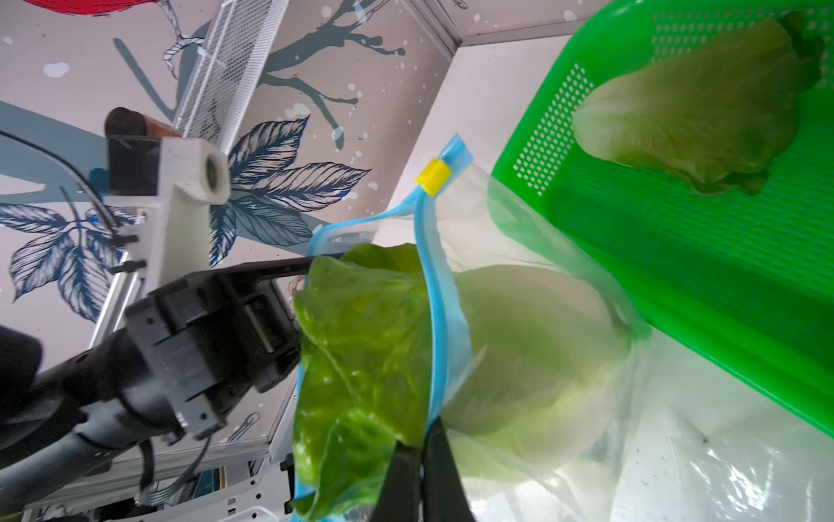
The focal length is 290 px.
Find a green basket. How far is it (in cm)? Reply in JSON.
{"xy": [722, 265], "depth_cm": 27.9}
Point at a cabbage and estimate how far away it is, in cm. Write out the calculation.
Location: (699, 118)
Opposite edges: (684, 54), (739, 187)
Size in pixels = √((739 - 684)² + (187 - 54)²) = 144 px
Actual size ≈ 12.0 cm
Distance from the camera = focal length × actual size / size in pixels = 290 × 12.0 / 144 = 24.2 cm
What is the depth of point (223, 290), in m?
0.151
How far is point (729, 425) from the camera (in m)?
0.255
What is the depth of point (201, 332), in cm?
13.3
